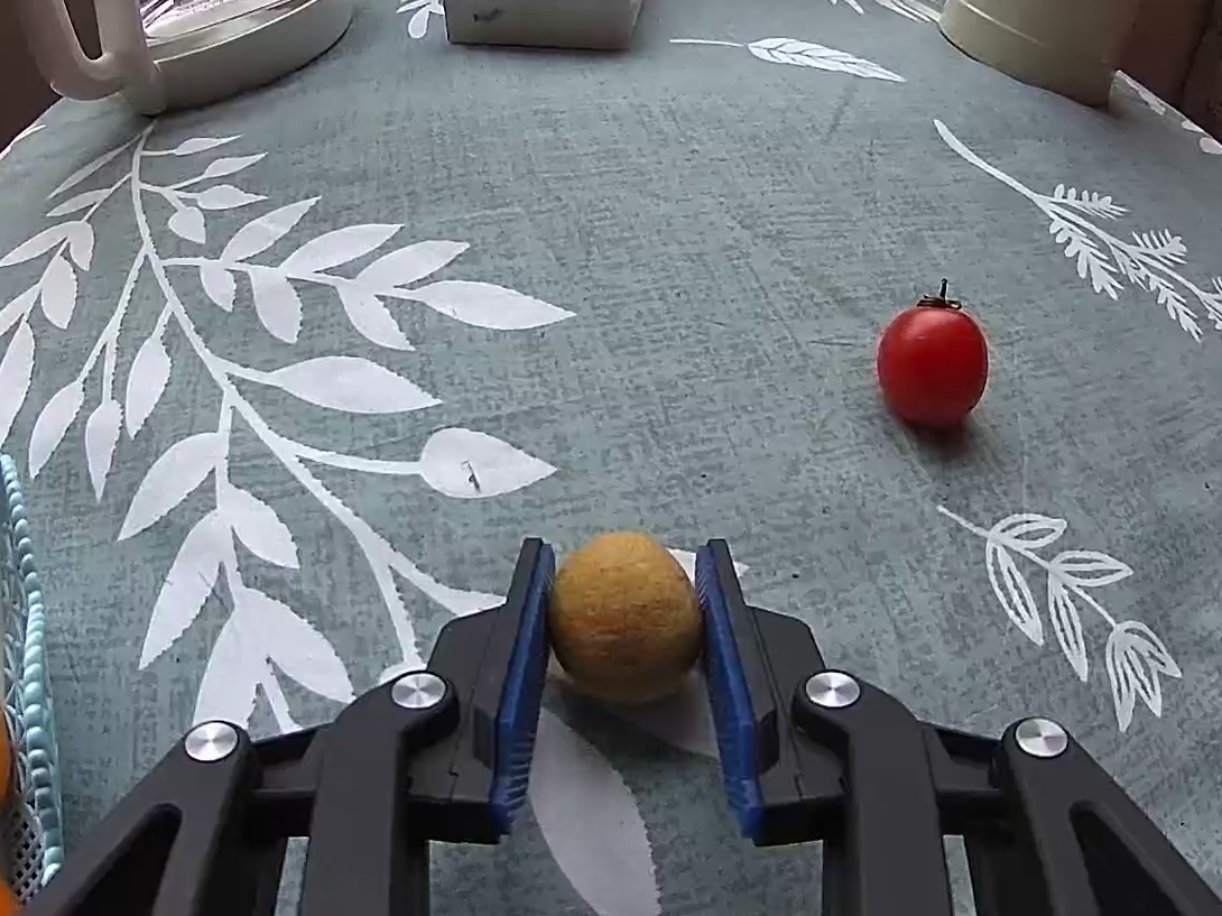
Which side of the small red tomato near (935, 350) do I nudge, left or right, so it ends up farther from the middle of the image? Left.
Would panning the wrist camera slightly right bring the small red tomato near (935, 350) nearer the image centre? Yes.
